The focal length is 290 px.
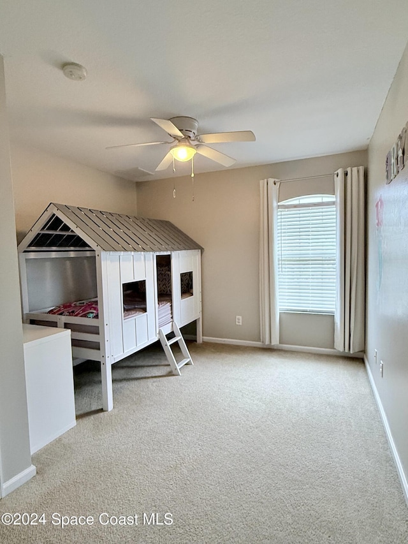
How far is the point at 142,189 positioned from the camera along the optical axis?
4812 mm

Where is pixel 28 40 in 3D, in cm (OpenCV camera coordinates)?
(-94, -123, 157)

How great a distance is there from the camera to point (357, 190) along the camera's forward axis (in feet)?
11.3

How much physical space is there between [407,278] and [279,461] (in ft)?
4.66

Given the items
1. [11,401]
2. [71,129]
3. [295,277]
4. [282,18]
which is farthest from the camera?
[295,277]

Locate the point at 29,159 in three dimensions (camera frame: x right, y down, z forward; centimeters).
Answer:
(-185, -119, 311)

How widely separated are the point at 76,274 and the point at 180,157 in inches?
85.0

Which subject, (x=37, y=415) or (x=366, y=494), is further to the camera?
(x=37, y=415)

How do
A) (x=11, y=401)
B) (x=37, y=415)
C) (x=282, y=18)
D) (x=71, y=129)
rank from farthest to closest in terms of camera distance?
(x=71, y=129) → (x=37, y=415) → (x=11, y=401) → (x=282, y=18)

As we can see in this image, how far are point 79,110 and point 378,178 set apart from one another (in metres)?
2.62

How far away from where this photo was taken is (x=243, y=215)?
166 inches

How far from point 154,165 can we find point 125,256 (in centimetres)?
158

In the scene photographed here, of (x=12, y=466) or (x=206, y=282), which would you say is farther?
(x=206, y=282)

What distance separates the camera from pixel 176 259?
384 cm

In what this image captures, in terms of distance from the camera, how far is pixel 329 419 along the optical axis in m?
2.42

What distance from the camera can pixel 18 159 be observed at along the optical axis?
9.88 feet

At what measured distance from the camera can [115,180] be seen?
436cm

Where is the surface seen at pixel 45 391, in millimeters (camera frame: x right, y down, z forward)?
(-1190, 895, 2205)

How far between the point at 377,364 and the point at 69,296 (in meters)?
3.43

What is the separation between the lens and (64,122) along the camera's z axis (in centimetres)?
253

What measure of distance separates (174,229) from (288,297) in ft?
6.30

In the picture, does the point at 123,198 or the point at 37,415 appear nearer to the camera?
the point at 37,415

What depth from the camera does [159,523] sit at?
1.54 metres
